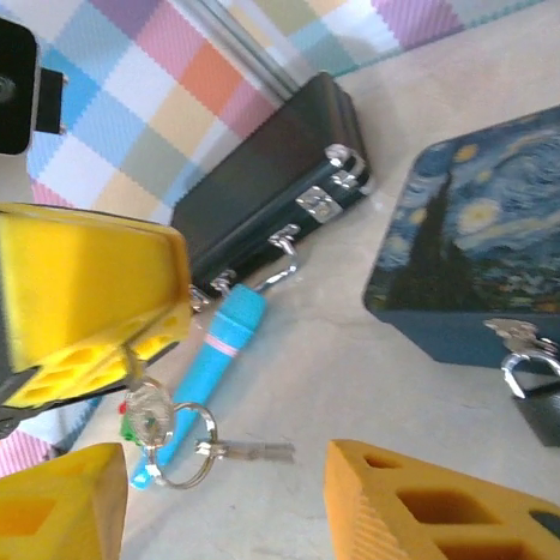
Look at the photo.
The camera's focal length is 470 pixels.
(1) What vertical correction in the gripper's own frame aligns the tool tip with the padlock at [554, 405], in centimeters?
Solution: 7 cm down
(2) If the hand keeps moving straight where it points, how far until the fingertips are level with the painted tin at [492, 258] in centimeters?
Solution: 15 cm
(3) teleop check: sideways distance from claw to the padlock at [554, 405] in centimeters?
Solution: 16 cm right
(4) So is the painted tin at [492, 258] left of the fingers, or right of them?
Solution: right
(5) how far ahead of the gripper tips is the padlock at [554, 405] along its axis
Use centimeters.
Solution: 11 cm
